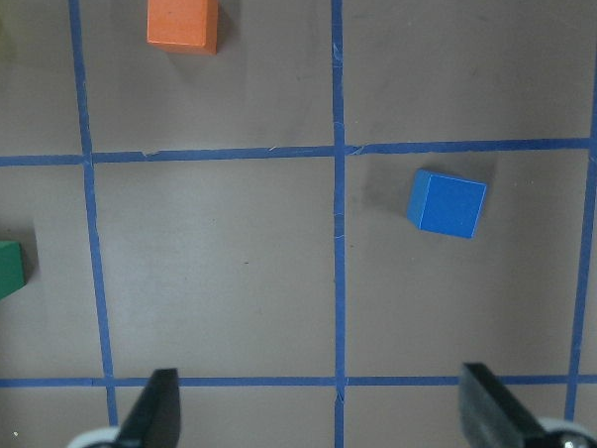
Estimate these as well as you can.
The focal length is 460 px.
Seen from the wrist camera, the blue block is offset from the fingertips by 12.9 cm right.
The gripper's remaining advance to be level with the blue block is 23.9 cm.
